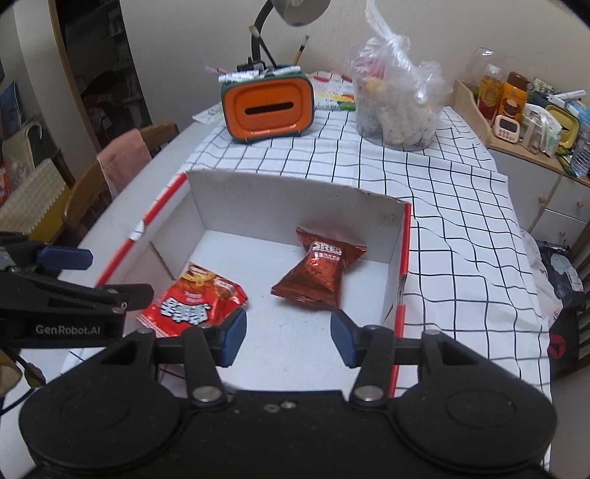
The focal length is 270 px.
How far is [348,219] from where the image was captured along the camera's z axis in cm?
30.8

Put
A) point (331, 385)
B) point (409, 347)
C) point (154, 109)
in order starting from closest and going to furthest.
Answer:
point (409, 347)
point (331, 385)
point (154, 109)

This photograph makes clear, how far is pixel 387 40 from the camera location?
1.211 feet

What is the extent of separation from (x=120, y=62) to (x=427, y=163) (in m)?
3.294

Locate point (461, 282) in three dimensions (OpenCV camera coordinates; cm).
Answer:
(22.0, 4.0, 30.1)

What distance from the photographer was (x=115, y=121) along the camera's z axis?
261.2 cm

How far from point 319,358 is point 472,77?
88.4 centimetres

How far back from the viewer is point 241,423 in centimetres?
4.8

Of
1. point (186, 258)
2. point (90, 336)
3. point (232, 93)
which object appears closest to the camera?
point (90, 336)

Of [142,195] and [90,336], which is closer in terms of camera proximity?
[90,336]

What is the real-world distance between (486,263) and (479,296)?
0.234ft

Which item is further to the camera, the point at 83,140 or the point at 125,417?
the point at 83,140

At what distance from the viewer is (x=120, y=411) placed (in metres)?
0.044

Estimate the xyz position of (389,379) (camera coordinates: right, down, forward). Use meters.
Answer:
(0.026, 0.033, 0.062)

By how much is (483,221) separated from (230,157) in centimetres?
49.7

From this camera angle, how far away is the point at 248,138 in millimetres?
549

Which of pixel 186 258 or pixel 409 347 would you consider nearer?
pixel 409 347

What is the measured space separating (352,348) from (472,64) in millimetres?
920

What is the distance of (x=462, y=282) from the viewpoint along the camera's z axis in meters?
0.301

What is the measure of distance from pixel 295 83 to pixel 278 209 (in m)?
0.319

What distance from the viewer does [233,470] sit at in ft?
0.117

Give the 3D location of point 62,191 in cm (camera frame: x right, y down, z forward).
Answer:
(-153.1, -40.5, 135.7)

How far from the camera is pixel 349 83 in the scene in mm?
755
